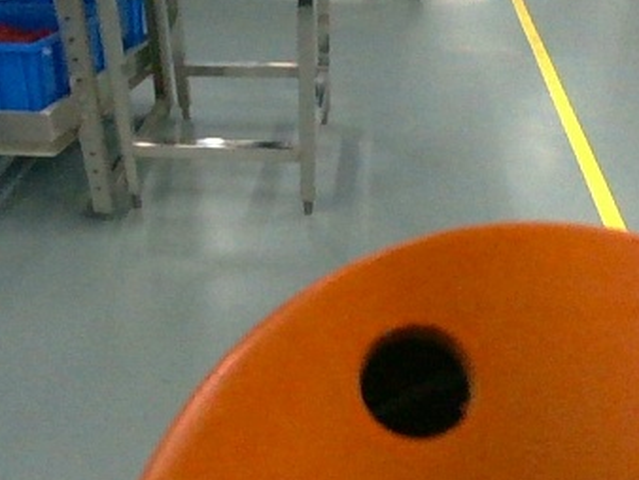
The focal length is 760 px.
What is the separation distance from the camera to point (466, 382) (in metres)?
0.082

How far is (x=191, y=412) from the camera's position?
79 millimetres

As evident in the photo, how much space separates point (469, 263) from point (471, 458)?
21 millimetres

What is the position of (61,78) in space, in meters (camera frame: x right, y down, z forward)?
(-0.623, -0.392, 1.831)

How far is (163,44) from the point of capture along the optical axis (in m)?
2.414

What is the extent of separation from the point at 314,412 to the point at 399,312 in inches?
0.54

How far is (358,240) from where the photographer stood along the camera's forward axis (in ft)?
6.425

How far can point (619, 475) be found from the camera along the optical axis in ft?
0.223

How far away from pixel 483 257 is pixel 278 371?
0.025m

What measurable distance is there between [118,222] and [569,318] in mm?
2053

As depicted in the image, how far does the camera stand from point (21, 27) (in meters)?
2.101

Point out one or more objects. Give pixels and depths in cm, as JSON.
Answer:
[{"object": "round orange cap", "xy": [554, 469], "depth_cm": 6.9}]

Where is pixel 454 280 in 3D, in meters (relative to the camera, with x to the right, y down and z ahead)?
(0.014, 0.004, 0.080)

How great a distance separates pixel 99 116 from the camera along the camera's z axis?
189.0 cm

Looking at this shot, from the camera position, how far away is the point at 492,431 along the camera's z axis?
0.071 meters
